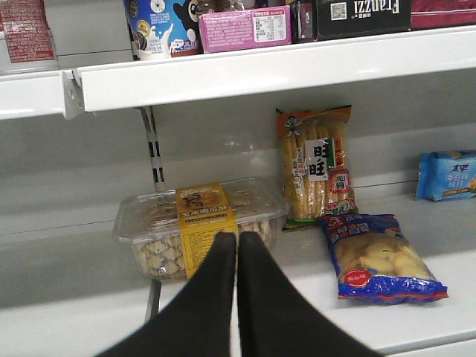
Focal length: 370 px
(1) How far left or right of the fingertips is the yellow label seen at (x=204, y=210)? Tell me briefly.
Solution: My estimate is 0.05 meters left.
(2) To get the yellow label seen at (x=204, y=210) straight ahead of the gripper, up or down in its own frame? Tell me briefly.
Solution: Go down.
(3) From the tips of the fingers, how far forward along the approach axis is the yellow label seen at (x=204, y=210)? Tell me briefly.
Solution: About 0.35 meters.
